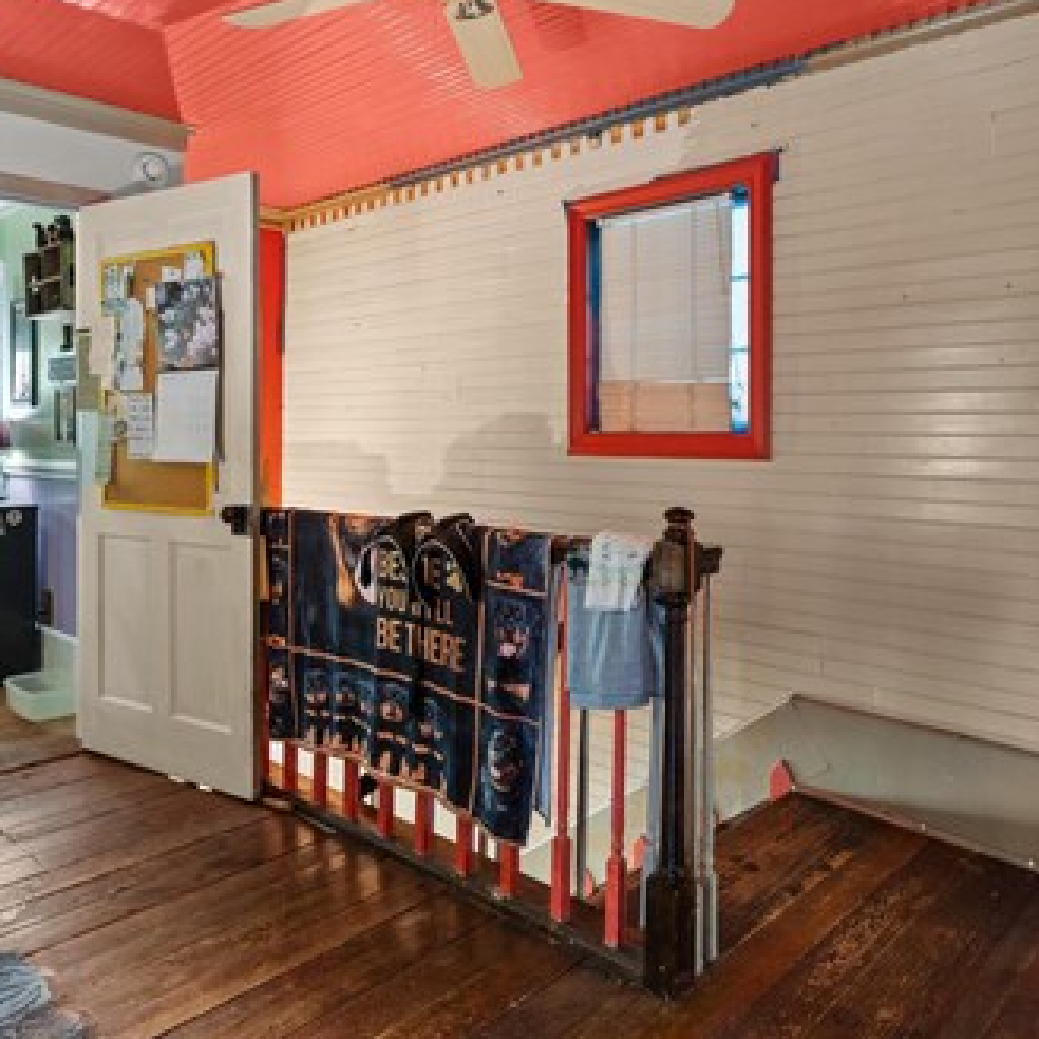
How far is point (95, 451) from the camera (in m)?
3.722
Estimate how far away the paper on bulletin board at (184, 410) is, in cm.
339.5
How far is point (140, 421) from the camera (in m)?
3.568
